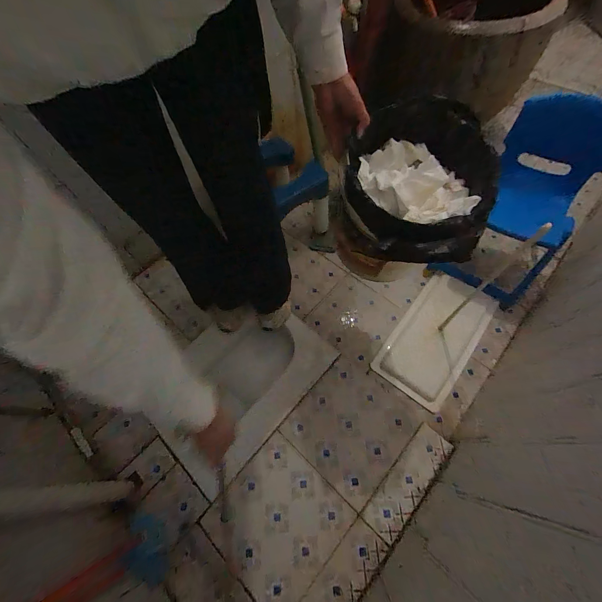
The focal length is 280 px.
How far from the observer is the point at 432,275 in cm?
109.0

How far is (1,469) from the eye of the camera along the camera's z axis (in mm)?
622

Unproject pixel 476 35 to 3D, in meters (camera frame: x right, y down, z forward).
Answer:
(0.594, -0.900, 0.960)

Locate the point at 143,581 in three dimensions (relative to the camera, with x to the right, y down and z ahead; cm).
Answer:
(-34.8, 61.8, 62.5)

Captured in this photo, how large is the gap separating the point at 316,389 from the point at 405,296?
49.7 centimetres

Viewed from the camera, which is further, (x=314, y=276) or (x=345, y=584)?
(x=314, y=276)

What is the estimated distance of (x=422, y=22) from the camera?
41.41 inches

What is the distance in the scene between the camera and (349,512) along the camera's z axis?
72.9 cm

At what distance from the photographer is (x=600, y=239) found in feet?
2.56

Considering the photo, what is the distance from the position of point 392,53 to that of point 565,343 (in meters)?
1.25

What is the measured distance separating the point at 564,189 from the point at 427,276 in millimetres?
487

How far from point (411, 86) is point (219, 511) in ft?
5.22

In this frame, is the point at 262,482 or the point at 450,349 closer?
the point at 262,482

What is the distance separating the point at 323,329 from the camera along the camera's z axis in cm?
102.8

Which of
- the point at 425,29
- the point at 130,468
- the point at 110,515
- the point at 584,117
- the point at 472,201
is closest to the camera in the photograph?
the point at 472,201

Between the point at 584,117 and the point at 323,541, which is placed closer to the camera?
the point at 323,541

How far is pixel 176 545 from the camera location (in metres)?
0.68

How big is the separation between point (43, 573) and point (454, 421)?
3.444 ft

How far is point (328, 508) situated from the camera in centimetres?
74.0

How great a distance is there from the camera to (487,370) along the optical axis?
37.21 inches

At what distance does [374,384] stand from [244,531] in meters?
0.53

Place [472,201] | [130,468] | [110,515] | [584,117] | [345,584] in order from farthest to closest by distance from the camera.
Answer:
[584,117]
[130,468]
[110,515]
[345,584]
[472,201]

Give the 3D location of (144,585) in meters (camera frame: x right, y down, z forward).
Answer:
(-0.339, 0.616, 0.614)
